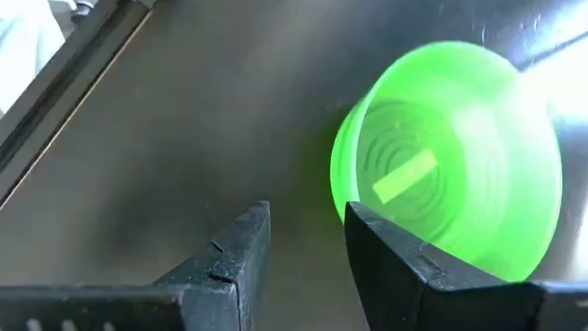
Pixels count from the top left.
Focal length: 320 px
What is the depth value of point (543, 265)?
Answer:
0.221 meters
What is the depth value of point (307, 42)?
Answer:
0.182 meters
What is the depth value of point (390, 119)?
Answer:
0.184 meters
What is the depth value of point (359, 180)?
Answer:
0.177 meters
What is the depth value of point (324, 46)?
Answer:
0.185 meters
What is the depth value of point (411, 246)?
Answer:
0.074 meters
